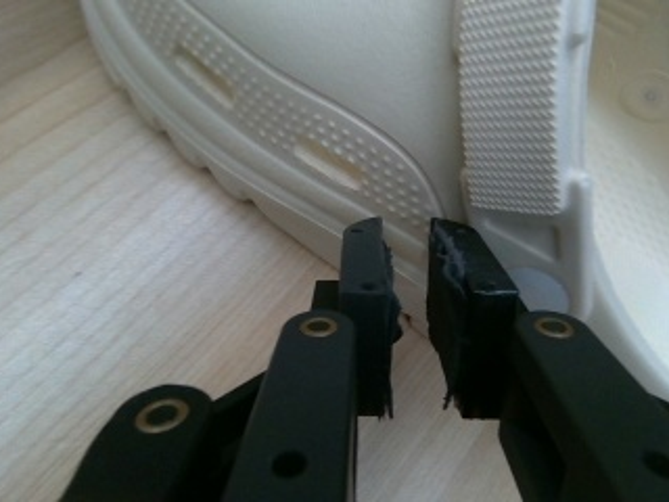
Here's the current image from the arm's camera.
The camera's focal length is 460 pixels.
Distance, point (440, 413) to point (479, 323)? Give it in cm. 7.5 cm
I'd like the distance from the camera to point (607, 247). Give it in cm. I'd estimate 16.3 cm.
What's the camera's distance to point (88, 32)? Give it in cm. Somewhere near 14.2 cm.
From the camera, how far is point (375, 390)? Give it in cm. The depth is 8.0 cm.
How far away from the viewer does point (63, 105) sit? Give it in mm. It's about 135 mm away.
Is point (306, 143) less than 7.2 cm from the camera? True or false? false
